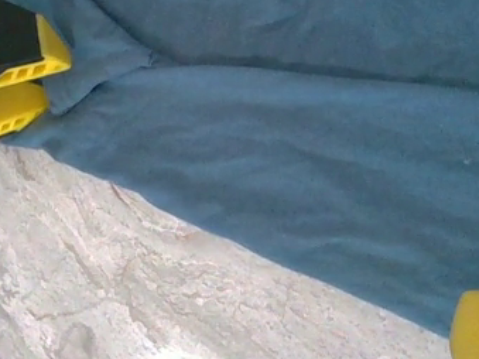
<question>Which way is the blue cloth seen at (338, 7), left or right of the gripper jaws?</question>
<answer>right</answer>
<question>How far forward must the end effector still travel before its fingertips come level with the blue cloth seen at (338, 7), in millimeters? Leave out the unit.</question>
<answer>238</answer>
